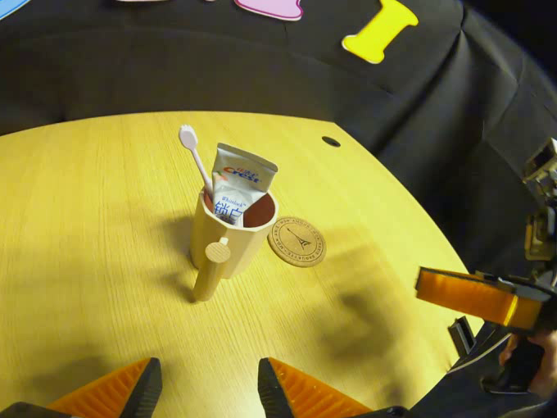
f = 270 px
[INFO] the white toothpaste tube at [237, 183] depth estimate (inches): 8.1
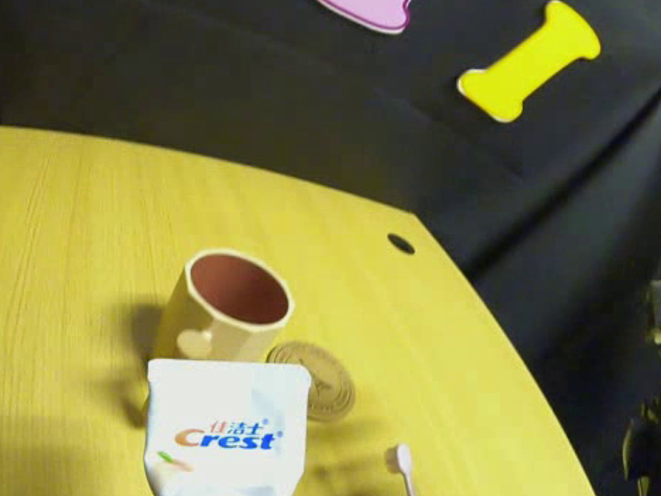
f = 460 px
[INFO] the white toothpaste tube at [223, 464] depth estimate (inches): 4.6
